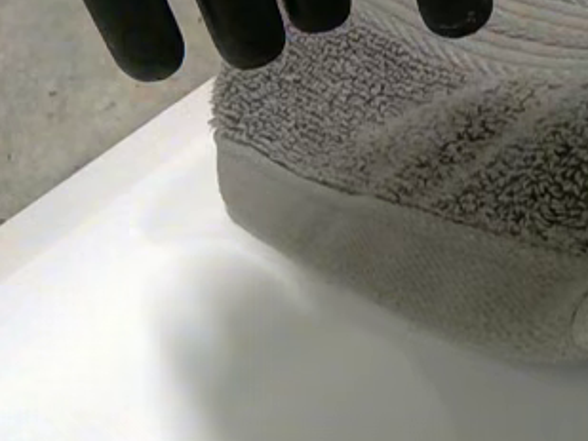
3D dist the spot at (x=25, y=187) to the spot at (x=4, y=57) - 3.3 inches
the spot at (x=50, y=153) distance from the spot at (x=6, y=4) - 3.8 inches
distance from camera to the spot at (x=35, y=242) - 16.8 inches
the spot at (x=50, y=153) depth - 19.9 inches
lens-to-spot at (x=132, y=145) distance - 19.4 inches
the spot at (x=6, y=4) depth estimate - 19.0 inches
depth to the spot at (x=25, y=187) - 19.9 inches
